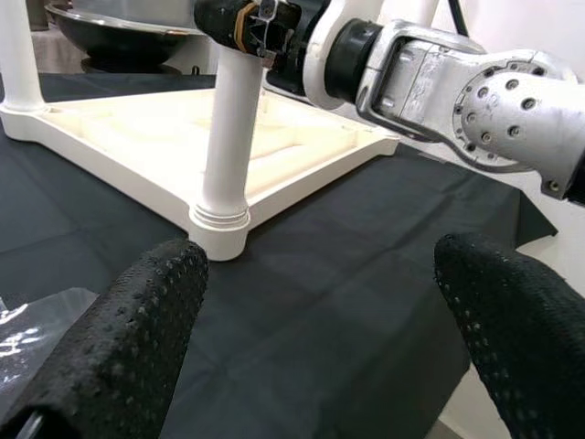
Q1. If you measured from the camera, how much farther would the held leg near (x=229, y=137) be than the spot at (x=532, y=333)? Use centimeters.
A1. 20.5 centimetres

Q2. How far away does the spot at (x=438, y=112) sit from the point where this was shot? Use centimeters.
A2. 19.4 centimetres

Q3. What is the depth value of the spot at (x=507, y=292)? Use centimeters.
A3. 7.5 centimetres

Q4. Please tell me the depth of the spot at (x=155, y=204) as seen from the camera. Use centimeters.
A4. 34.2 centimetres

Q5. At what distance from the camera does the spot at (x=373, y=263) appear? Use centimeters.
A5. 35.0 centimetres

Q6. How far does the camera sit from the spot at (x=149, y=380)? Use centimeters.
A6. 6.7 centimetres

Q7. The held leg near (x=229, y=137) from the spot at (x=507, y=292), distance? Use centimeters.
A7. 23.0 centimetres

